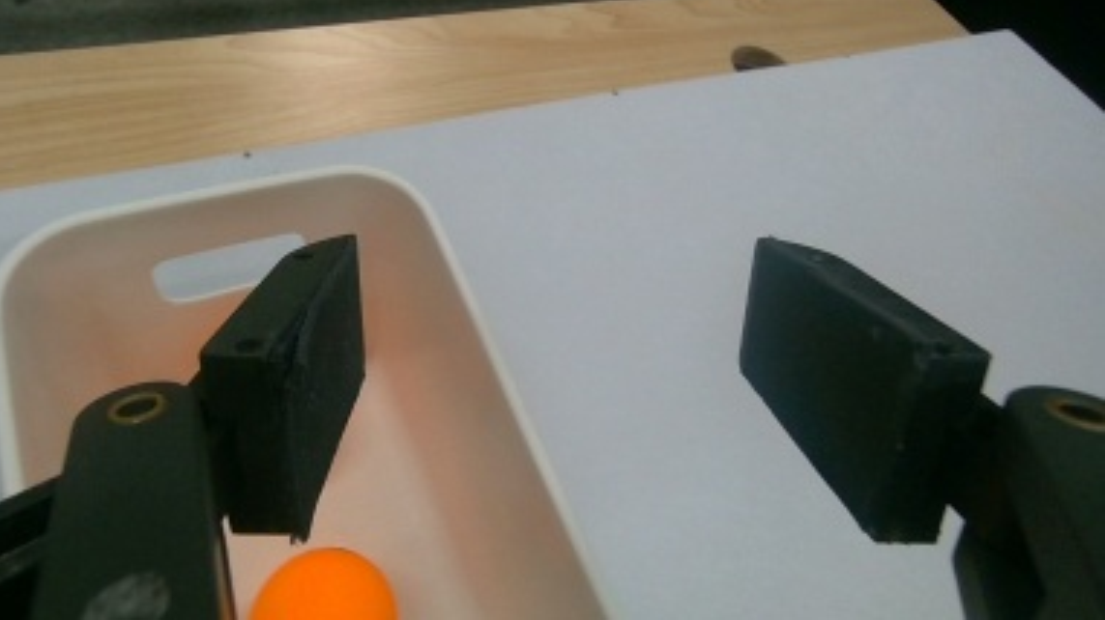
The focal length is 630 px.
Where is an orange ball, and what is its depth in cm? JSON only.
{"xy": [326, 586], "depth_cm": 16.8}
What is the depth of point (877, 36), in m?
0.50
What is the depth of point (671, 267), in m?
0.30
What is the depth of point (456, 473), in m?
0.19
